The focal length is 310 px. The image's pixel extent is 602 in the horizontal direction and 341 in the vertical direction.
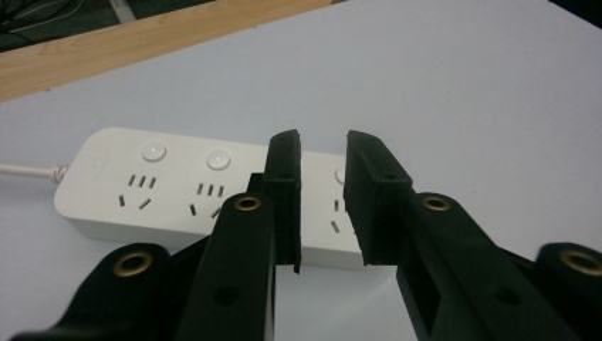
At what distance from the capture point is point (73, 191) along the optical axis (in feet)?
0.593

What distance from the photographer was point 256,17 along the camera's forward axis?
0.378 meters

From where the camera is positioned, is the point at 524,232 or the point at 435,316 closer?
the point at 435,316

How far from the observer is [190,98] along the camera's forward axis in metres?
0.272

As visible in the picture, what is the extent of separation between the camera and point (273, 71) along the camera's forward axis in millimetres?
301

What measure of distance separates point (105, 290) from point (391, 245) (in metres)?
0.069

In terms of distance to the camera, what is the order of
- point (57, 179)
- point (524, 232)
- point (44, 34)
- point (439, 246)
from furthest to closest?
1. point (44, 34)
2. point (524, 232)
3. point (57, 179)
4. point (439, 246)

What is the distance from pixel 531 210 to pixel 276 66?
25.5 cm

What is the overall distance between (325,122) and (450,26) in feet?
0.760

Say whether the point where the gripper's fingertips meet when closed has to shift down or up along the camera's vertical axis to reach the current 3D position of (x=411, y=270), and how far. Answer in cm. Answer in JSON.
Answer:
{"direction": "down", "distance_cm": 2.4}

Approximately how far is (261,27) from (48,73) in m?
0.217

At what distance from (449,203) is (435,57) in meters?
0.311

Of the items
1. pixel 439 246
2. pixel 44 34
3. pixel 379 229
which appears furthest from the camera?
pixel 44 34

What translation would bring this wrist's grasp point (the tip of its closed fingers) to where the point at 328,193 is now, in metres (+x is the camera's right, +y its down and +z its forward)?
(0.007, 0.013, 0.083)

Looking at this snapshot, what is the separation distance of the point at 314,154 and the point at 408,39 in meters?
0.228

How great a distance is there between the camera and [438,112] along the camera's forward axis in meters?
0.290

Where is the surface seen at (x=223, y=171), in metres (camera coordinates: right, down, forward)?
(-0.050, 0.000, 0.197)

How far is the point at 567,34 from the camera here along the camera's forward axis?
384 millimetres

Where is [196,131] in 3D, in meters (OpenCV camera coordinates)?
(-0.086, -0.032, 0.254)

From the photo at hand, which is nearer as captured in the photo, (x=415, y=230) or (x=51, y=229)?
(x=415, y=230)

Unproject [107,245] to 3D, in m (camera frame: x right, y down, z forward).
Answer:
(-0.125, 0.048, 0.197)

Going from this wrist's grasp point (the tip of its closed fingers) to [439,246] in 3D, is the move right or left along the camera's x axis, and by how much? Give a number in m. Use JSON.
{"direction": "right", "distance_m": 0.019}

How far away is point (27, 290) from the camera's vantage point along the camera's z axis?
18.0 centimetres

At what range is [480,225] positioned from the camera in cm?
22.9

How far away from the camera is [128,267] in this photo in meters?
0.062

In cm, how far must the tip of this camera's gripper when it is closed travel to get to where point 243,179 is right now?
9.5

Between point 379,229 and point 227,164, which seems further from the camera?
point 227,164
